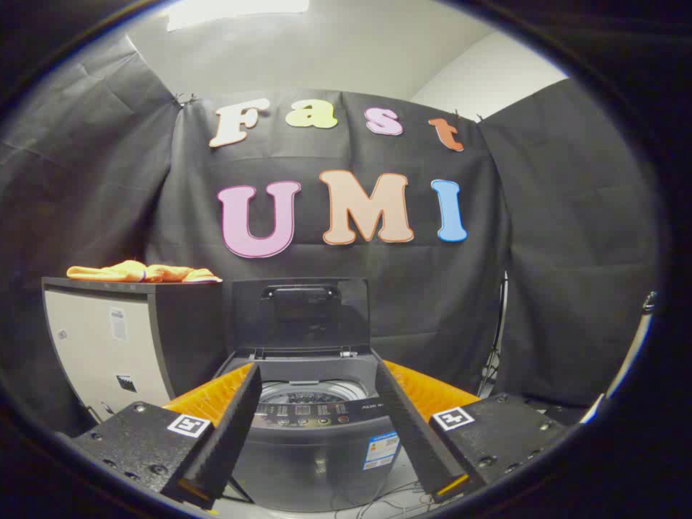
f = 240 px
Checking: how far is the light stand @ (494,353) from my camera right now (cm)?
Estimated at 106.2cm.
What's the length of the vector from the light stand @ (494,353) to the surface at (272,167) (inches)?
Roughly 61.3in.
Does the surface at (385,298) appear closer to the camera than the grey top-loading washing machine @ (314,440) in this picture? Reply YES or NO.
NO
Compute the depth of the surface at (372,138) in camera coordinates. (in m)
0.938m from the camera.
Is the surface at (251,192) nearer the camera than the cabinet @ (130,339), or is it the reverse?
That's the cabinet @ (130,339).
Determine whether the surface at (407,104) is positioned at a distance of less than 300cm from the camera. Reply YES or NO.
YES
